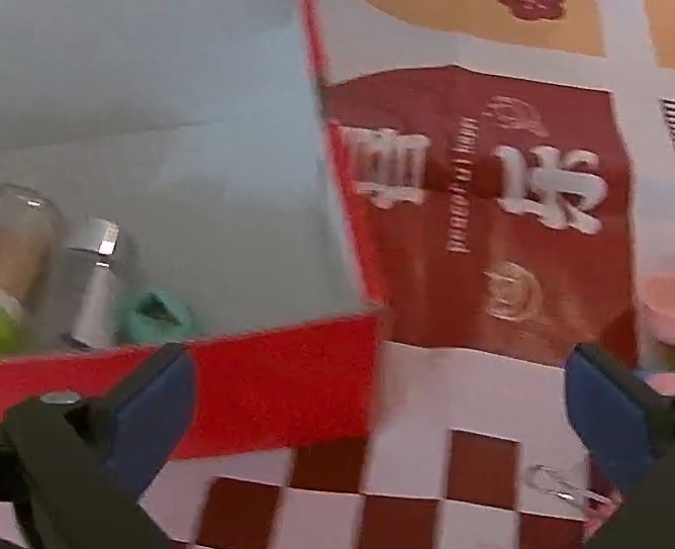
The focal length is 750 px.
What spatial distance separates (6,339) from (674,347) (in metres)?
0.31

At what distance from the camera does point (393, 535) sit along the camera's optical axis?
28.9 centimetres

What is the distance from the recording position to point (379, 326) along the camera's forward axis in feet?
0.78

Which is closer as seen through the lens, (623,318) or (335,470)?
(335,470)

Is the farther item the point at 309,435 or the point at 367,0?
the point at 367,0

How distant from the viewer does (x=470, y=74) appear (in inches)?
18.60

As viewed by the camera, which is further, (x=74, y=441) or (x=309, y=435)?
(x=309, y=435)

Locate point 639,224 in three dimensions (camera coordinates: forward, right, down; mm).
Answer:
(391, 164, -24)

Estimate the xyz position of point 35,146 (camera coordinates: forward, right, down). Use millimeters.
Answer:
(419, -179, -71)

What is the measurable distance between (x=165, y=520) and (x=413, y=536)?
0.10 meters

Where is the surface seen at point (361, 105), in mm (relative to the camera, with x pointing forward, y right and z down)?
(448, 14, -101)

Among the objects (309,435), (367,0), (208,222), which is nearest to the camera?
(309,435)

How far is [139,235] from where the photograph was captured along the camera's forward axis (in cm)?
38.2

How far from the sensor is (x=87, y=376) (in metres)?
0.23

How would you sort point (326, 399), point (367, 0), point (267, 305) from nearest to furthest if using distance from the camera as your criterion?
point (326, 399) → point (267, 305) → point (367, 0)

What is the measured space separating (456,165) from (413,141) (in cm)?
2.9

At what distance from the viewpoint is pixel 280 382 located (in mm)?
258

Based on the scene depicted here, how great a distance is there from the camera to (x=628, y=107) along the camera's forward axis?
0.46 m

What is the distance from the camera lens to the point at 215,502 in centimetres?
30.3

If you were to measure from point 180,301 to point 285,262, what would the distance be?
59 mm

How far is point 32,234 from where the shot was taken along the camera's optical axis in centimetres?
33.6

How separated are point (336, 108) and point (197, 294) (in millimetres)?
153

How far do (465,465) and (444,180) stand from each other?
16.4 centimetres
